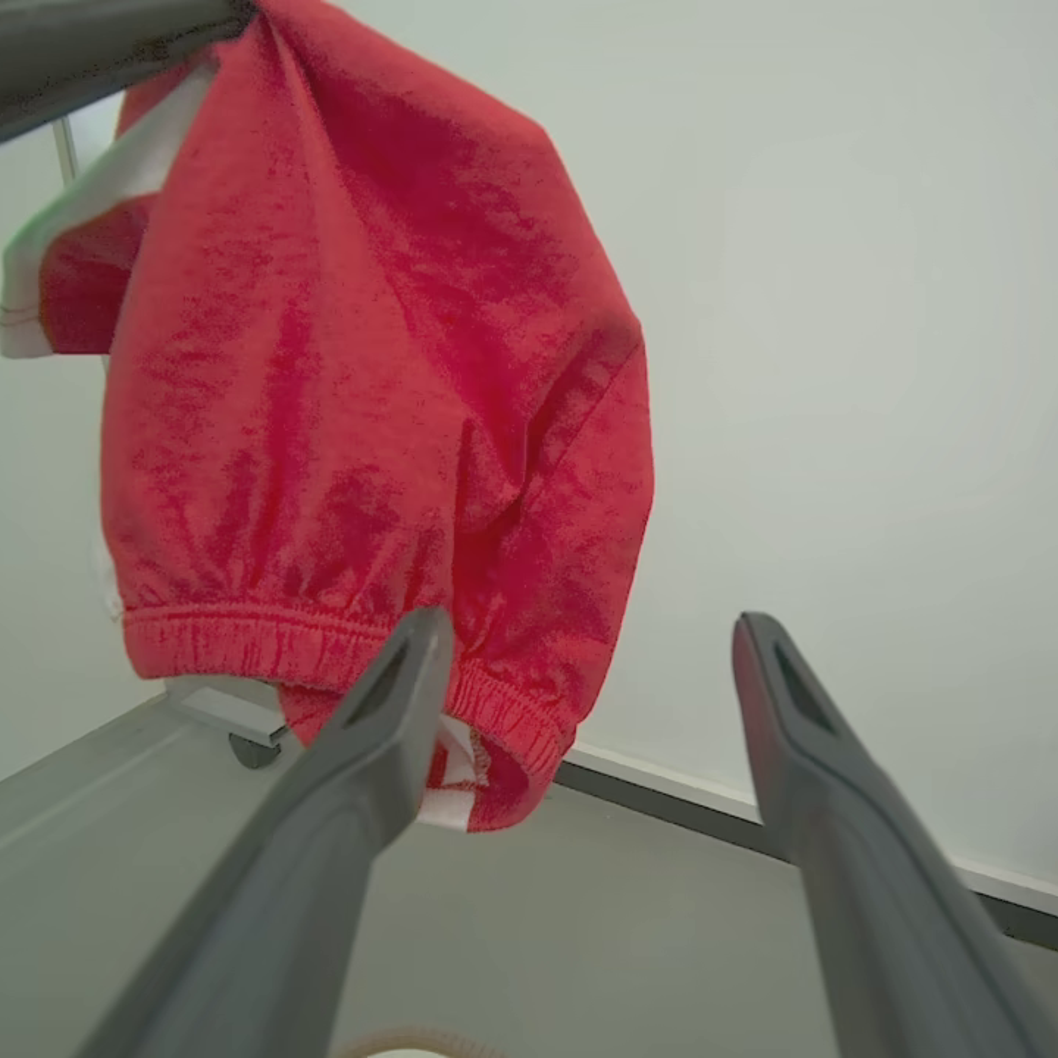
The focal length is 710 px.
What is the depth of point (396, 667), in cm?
9.7
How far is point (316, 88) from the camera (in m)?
0.16
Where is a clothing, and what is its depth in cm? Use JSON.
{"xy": [318, 252], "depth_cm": 16.3}
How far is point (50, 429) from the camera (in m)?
0.73
